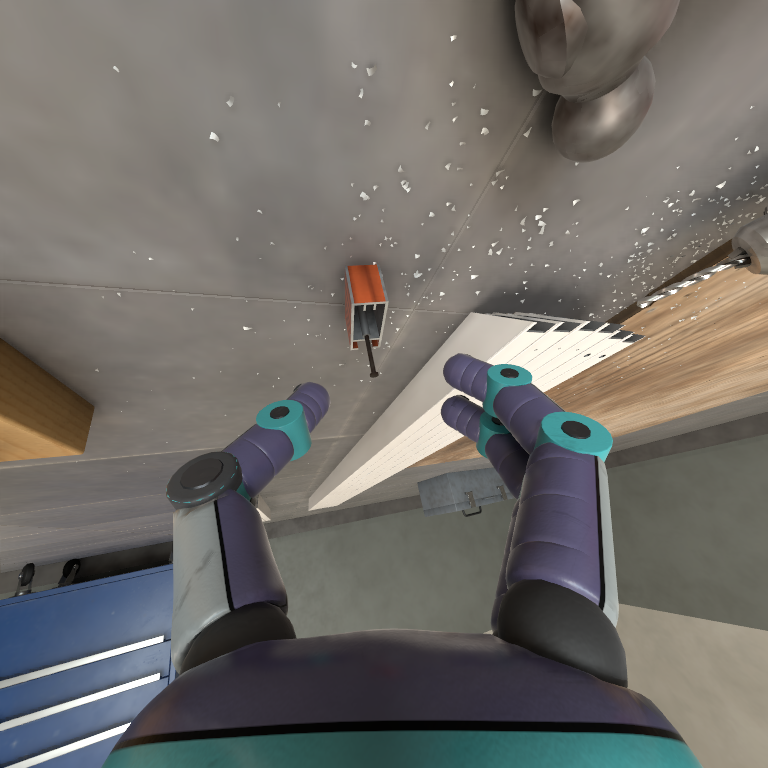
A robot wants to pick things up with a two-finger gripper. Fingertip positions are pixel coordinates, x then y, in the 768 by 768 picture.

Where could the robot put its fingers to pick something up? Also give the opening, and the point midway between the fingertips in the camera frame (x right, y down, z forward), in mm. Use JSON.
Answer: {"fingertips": [[327, 323], [402, 317]], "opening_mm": 41, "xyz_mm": [-10, -35, 159]}

